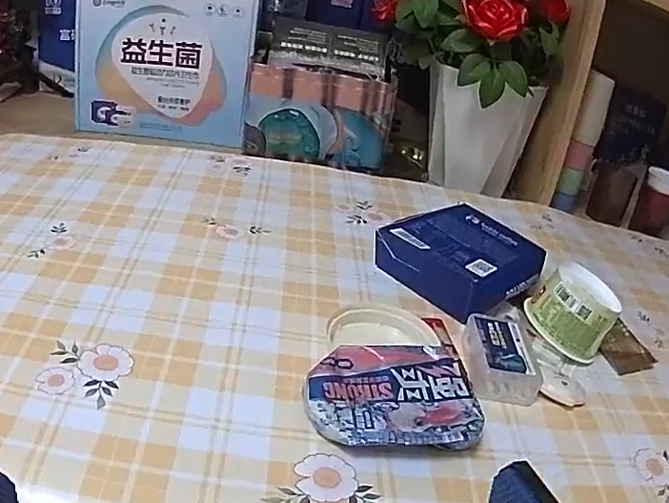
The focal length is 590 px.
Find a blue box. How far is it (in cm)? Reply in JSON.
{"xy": [456, 258], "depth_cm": 51.8}
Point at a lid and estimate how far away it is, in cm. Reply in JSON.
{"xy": [356, 326], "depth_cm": 47.6}
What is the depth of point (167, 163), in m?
0.718
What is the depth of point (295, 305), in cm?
49.1
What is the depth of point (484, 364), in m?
0.412
